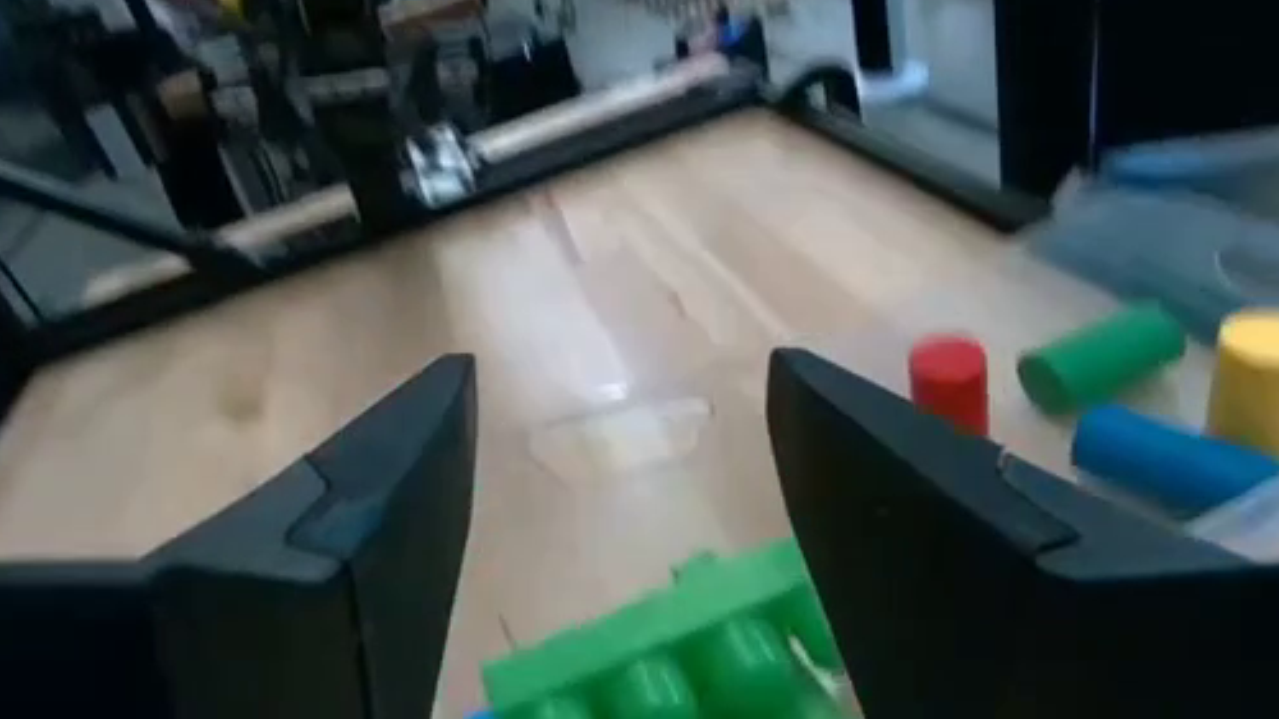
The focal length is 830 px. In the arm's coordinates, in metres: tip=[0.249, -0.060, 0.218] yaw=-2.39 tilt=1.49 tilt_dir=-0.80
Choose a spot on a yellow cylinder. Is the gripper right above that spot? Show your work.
Yellow cylinder: pixel (1270, 341)
Going straight down, the gripper lands: below the picture
Offset right in the picture ≈ 0.213 m
Offset up in the picture ≈ 0.159 m
Picture right, in the arm's axes = (cos(yaw), sin(yaw)) = (cos(-2.39), sin(-2.39)) = (-0.731, -0.683)
Picture up, in the arm's axes = (-sin(yaw), cos(yaw)) = (0.683, -0.731)
Move = offset right · picture right + offset up · picture up = 0.213 · (-0.731, -0.683) + 0.159 · (0.683, -0.731) = (-0.047, -0.262) m
Target = tip + move = (0.249, -0.060) + (-0.047, -0.262) = (0.202, -0.322) m
Distance to move = √((-0.047)² + (-0.262)²) = 0.266 m
Lined up (within 0.02 m)? 0.266 ≥ 0.02, so no
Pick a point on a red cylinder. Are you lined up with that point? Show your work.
Red cylinder: pixel (945, 359)
Going straight down, the gripper lands: below the picture
Offset right in the picture ≈ 0.112 m
Offset up in the picture ≈ 0.187 m
Picture right, in the arm's axes = (cos(yaw), sin(yaw)) = (cos(-2.39), sin(-2.39)) = (-0.731, -0.683)
Picture up, in the arm's axes = (-sin(yaw), cos(yaw)) = (0.683, -0.731)
Move = offset right · picture right + offset up · picture up = 0.112 · (-0.731, -0.683) + 0.187 · (0.683, -0.731) = (0.046, -0.213) m
Target = tip + move = (0.249, -0.060) + (0.046, -0.213) = (0.295, -0.273) m
Distance to move = √(0.046² + (-0.213)²) = 0.218 m
Lined up (within 0.02 m)? 0.218 ≥ 0.02, so no
